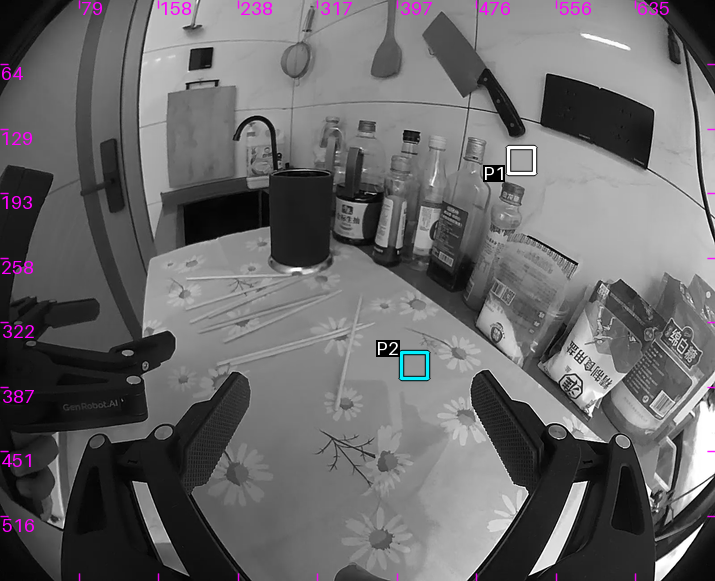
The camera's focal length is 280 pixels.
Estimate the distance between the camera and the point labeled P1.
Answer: 325 mm
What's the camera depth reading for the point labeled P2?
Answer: 315 mm
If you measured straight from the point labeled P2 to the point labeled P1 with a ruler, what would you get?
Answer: 341 mm
